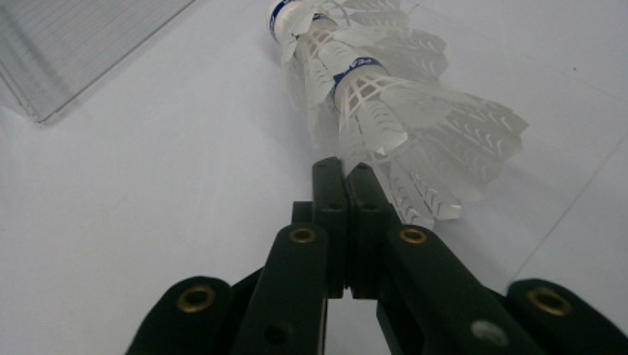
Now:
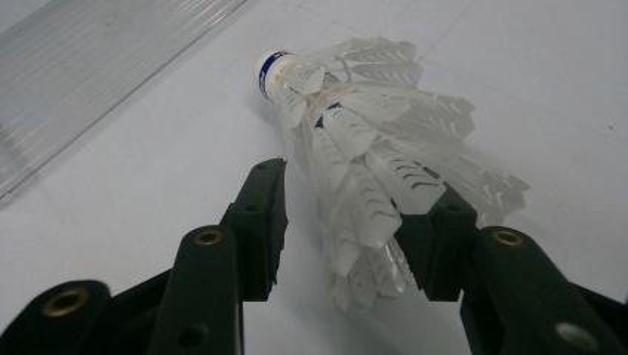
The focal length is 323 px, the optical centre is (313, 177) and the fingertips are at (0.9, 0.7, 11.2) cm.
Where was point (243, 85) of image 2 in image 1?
[256, 26]
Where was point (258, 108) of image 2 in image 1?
[267, 48]
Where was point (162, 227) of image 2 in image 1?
[184, 142]
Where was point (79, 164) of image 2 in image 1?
[112, 91]
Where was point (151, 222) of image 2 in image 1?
[176, 138]
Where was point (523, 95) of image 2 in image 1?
[504, 40]
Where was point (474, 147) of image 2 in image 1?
[449, 85]
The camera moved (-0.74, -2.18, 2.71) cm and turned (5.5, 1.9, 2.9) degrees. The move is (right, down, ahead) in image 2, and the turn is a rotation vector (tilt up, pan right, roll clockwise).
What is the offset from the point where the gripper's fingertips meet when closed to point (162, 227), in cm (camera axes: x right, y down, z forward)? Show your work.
Same point in image 1: (184, 142)
Lens distortion: small
Corrected for the turn = (184, 142) rotated by (-5.5, -1.9, -2.9) degrees = (171, 180)
Parallax in y = 180 − 227 = -47 px
Pixels from centre = 180 − 177 = 3 px
Depth = (focal length × move down − pixels from centre × move ahead) ÷ parallax = (323 × (-2.18) − 3 × 2.71) ÷ (-47) = (-704.14 − 8.13) ÷ (-47) = -712.27 ÷ (-47) = 15.2 cm
Right of the camera = (x − centre x) × depth ÷ focal length = (162 − 313) × 15.2 ÷ 323 = -7.1 cm
Down from the camera = (y − centre y) × depth ÷ focal length = (227 − 177) × 15.2 ÷ 323 = 2.4 cm
Offset = (right, down, depth) − fingertips = (-7.1, 2.4, 15.2) − (0.9, 0.7, 11.2) = (-8.0, 1.7, 4.0) cm
Would closing now pinch that exact spot? no
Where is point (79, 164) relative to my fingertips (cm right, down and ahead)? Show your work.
Same point in image 1: (112, 91)
Lens distortion: small
Corrected for the turn = (112, 91) rotated by (-5.5, -1.9, -2.9) degrees = (98, 132)
Parallax in y = 132 − 164 = -32 px
Pixels from centre = 132 − 177 = -45 px
Depth = (focal length × move down − pixels from centre × move ahead) ÷ parallax = (323 × (-2.18) − (-45) × 2.71) ÷ (-32) = (-704.14 − (-121.95)) ÷ (-32) = -582.19 ÷ (-32) = 18.2 cm
Right of the camera = (x − centre x) × depth ÷ focal length = (79 − 313) × 18.2 ÷ 323 = -13.2 cm
Down from the camera = (y − centre y) × depth ÷ focal length = (164 − 177) × 18.2 ÷ 323 = -0.7 cm
Offset = (right, down, depth) − fingertips = (-13.2, -0.7, 18.2) − (0.9, 0.7, 11.2) = (-14.1, -1.4, 7.0) cm
Would closing now pinch that exact spot? no
